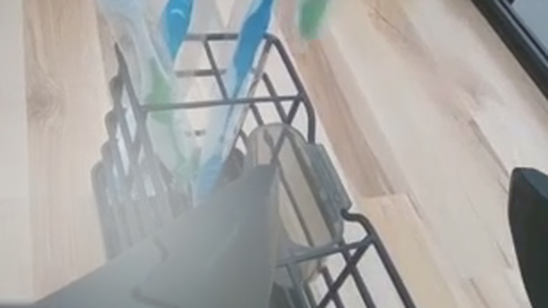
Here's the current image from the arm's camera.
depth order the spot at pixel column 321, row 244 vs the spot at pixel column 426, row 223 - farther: the spot at pixel column 426, row 223
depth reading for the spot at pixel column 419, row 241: 34.9 cm
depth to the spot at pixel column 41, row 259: 28.4 cm
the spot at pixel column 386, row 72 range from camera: 44.3 cm
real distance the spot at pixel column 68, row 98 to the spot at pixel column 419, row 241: 22.2 cm
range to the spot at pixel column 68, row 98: 34.5 cm
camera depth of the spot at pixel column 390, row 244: 34.1 cm
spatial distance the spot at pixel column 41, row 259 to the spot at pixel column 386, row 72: 27.5 cm
